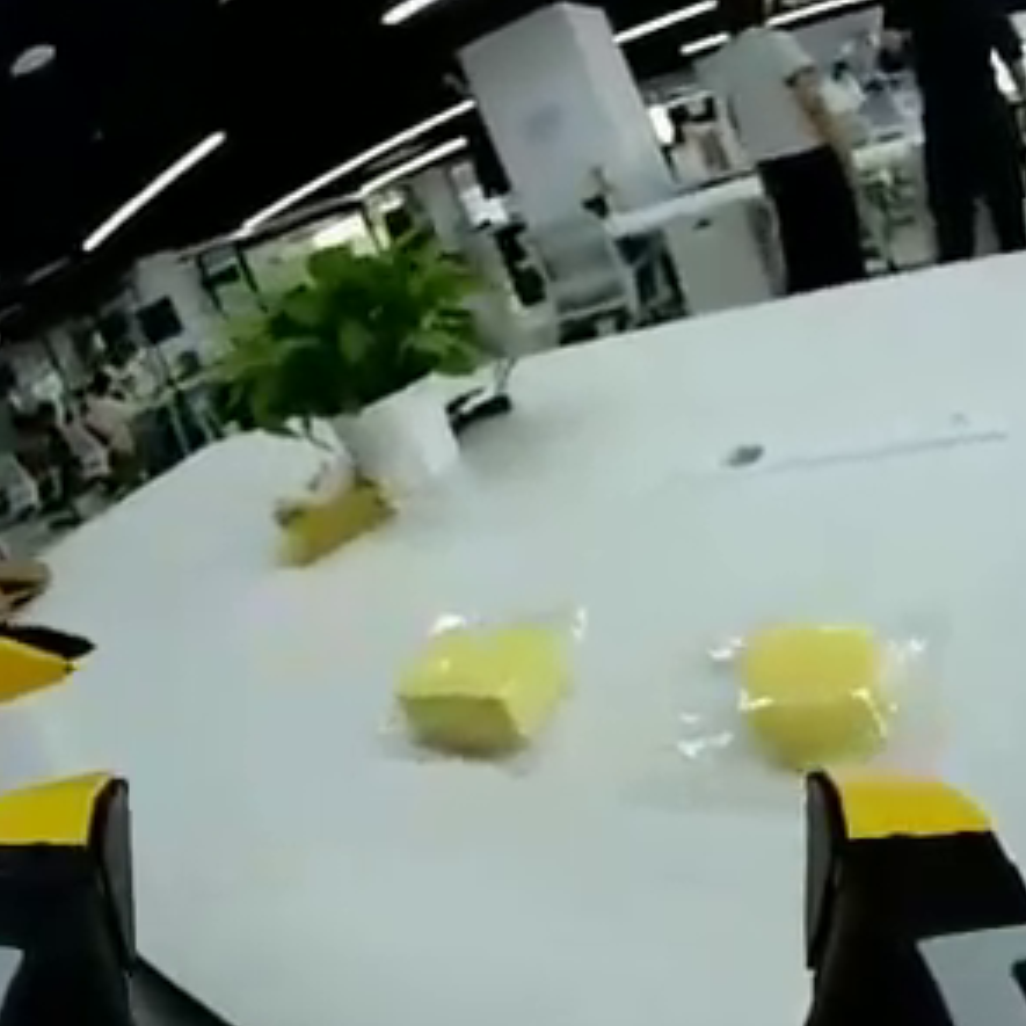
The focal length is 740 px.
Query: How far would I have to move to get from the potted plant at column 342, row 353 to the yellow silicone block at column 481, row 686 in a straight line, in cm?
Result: around 47.9 centimetres
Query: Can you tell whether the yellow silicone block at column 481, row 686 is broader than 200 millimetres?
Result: no
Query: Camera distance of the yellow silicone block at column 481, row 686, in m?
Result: around 0.429 metres
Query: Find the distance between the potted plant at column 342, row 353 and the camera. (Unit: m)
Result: around 0.804 metres
